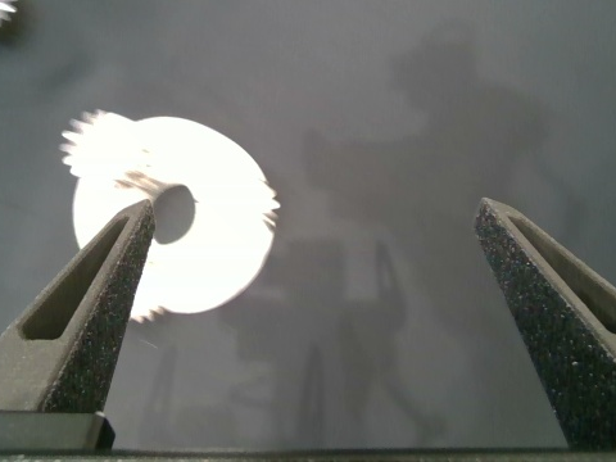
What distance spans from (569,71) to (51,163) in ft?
1.286

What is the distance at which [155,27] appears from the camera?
31.4 centimetres

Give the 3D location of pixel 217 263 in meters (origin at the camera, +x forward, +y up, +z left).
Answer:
(0.301, -0.024, 0.066)

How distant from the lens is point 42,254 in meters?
0.311

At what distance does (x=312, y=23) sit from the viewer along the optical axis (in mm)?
313

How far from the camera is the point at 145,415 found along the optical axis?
305mm

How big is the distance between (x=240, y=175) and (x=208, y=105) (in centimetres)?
6.3

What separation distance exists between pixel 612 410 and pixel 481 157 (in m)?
0.257

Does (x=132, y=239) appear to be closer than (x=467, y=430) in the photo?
Yes

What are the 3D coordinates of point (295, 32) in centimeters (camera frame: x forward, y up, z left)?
(31.3, 14.9, 1.0)

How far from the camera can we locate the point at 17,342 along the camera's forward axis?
7.2 cm

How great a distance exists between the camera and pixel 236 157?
300 mm

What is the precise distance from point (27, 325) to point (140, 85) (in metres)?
0.280

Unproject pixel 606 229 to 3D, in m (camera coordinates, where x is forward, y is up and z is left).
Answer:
(0.307, 0.001, -0.209)

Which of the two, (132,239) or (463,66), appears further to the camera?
(463,66)

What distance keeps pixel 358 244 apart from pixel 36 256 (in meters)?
0.250

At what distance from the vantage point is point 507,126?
1.015ft

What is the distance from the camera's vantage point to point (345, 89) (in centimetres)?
31.1

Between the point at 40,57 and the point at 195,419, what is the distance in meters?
0.308

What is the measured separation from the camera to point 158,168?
0.997ft
